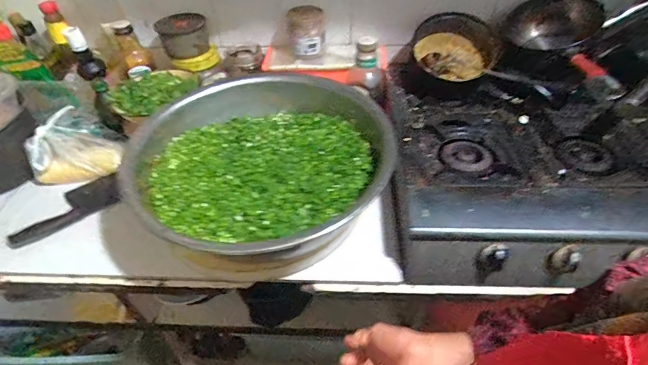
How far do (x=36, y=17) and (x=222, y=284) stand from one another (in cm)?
74.6

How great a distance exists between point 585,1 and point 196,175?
2.434ft

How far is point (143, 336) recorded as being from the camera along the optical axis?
3.593 feet

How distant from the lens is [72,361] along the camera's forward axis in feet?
3.399

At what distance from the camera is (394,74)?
786mm

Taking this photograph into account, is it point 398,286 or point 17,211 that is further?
point 17,211

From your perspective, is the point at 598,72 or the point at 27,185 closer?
the point at 598,72

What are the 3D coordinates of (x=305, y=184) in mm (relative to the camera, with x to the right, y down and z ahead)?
(-31, 4, 619)

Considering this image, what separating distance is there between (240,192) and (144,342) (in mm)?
781

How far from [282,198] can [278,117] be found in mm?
224

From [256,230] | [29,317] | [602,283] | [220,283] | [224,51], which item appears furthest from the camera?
[29,317]

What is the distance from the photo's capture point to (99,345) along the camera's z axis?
1113 mm

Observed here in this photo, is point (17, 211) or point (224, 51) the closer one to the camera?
point (17, 211)

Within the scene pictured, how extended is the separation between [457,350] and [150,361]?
1.045 metres

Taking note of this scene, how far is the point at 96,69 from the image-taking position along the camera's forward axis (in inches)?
32.14

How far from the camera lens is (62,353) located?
1.037m

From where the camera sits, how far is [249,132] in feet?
2.301

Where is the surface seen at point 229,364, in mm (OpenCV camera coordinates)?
(-304, 586, 1204)

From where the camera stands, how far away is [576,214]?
22.41 inches

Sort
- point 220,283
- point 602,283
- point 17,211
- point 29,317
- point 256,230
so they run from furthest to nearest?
point 29,317
point 17,211
point 220,283
point 256,230
point 602,283

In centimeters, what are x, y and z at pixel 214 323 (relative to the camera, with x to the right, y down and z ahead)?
(-27.7, 35.4, 94.1)

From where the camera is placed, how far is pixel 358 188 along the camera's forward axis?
0.619 metres

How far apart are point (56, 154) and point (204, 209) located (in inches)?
15.82
